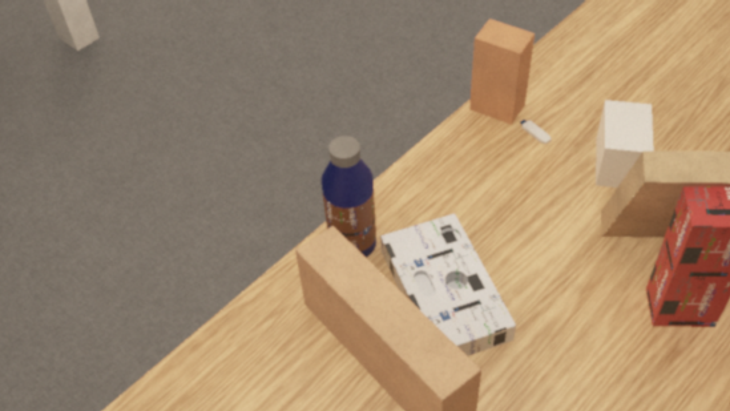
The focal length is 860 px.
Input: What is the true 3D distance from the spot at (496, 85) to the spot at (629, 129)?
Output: 16.6 cm
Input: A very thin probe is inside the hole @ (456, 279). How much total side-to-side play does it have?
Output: 2.4 cm
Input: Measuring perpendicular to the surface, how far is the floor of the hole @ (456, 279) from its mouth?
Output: 1.9 cm
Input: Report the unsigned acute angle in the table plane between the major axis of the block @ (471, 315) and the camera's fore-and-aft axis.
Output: 16°
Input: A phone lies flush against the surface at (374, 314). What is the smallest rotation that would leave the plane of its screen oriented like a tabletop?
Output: 0°
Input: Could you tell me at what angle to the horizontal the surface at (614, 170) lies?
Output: 90°
